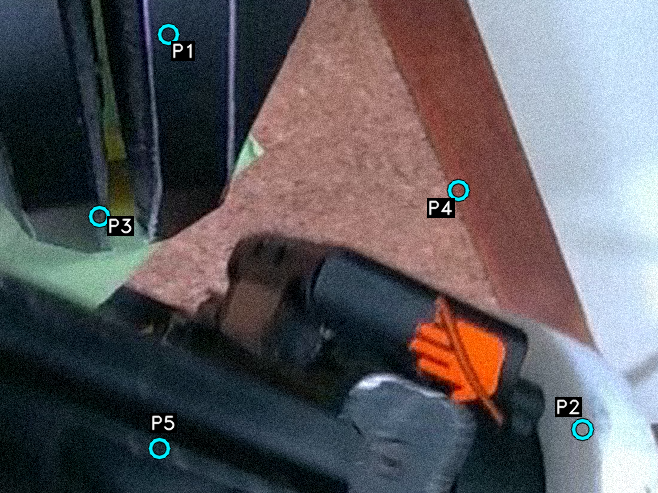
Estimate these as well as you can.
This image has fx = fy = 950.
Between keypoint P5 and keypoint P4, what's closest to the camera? keypoint P5
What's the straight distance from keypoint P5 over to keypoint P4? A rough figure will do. 155 mm
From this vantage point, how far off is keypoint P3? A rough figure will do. 83 mm
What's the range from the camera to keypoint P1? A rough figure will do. 68 mm
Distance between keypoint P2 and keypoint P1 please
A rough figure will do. 62 mm
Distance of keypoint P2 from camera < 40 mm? no
